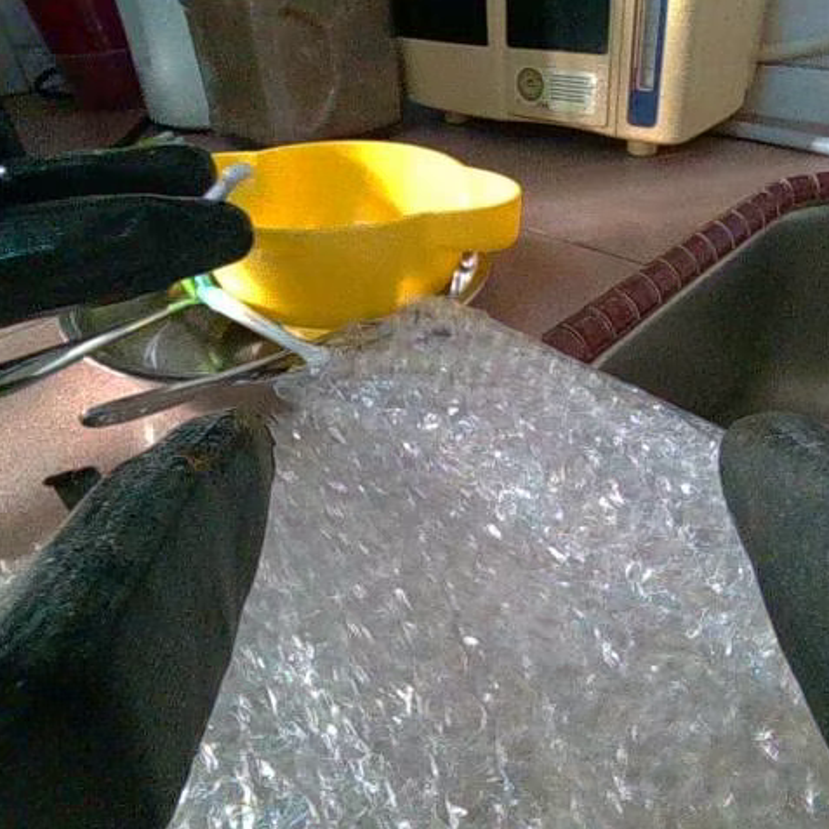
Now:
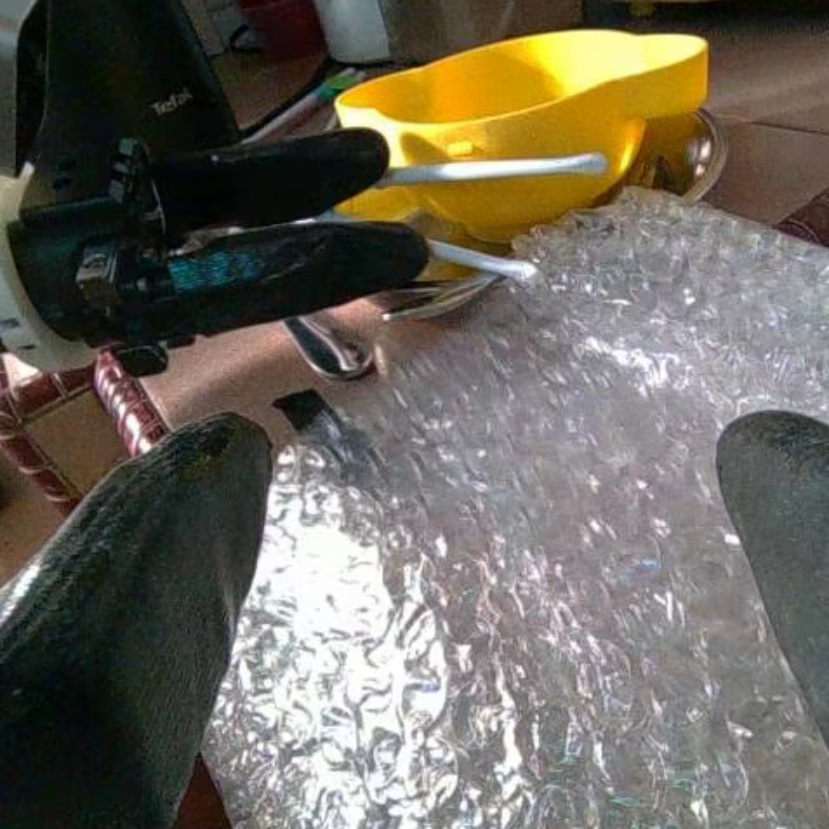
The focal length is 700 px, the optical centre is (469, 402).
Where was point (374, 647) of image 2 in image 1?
hidden
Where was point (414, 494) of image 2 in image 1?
hidden
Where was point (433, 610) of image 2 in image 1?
hidden
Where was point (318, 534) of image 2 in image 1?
hidden
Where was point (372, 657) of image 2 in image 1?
hidden
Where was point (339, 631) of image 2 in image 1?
hidden
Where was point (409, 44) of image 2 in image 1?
[229, 118]
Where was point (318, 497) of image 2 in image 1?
hidden
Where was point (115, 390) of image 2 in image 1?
out of view
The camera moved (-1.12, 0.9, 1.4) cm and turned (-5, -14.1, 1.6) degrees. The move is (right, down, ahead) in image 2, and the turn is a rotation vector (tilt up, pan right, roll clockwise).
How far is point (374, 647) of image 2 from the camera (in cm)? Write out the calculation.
Same point in image 1: hidden, so can't triangulate
Estimated depth ~ 13.4 cm
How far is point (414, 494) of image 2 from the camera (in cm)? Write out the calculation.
Same point in image 1: hidden, so can't triangulate
Estimated depth ~ 15.8 cm
